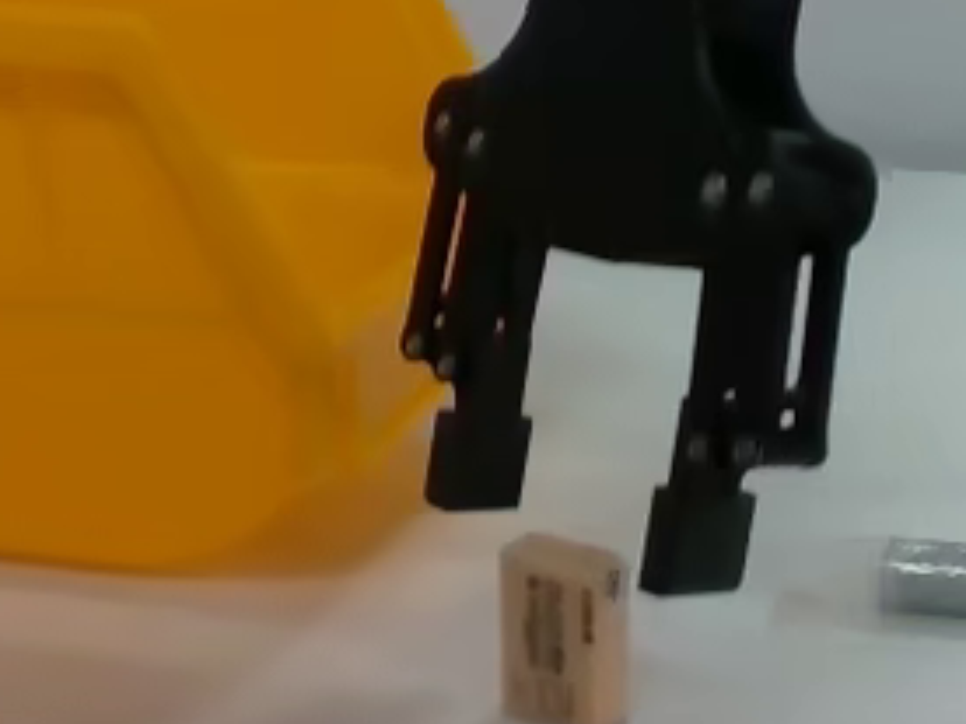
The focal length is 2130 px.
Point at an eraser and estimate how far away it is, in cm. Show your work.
Pixel: (568, 634)
Edge pixels: (502, 636), (628, 636)
Apparent size = 628 − 502 = 126 px
Actual size ≈ 2.3 cm
Distance = focal length × actual size ÷ apparent size = 2130 × 2.3 ÷ 126 = 38.9 cm
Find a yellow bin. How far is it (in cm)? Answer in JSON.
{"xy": [78, 218], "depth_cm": 41.7}
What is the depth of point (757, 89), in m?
0.330
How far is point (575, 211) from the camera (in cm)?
32.9
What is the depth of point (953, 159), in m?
0.834
